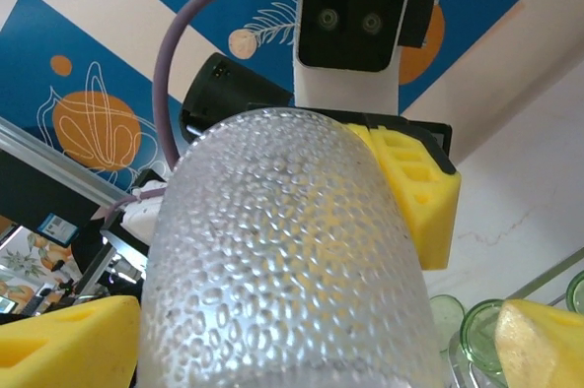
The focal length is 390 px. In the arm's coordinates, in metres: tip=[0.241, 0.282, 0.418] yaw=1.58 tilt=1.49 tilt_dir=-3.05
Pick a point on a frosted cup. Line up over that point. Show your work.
Frosted cup: pixel (286, 304)
Going straight down, the gripper lands at: (319, 315)
Offset right in the picture: about 0.014 m (as if seen from straight overhead; perspective puts the point's pixel left of the landing spot)
Offset up in the picture: about -0.017 m (as if seen from straight overhead; perspective puts the point's pixel above the landing spot)
Picture right, in the arm's axes = (cos(yaw), sin(yaw)) = (cos(1.58), sin(1.58)) = (-0.009, 1.000)
Picture up, in the arm's axes = (-sin(yaw), cos(yaw)) = (-1.000, -0.009)
Move = offset right * picture right + offset up * picture up = 0.014 * (-0.009, 1.000) + (-0.017) * (-1.000, -0.009) = (0.017, 0.014) m
Target = tip + move = (0.241, 0.282) + (0.017, 0.014) = (0.258, 0.296) m
Distance to move = sqrt(0.017^2 + 0.014^2) = 0.022 m
Already lined up (within 0.02 m)? 0.022 >= 0.02, so no
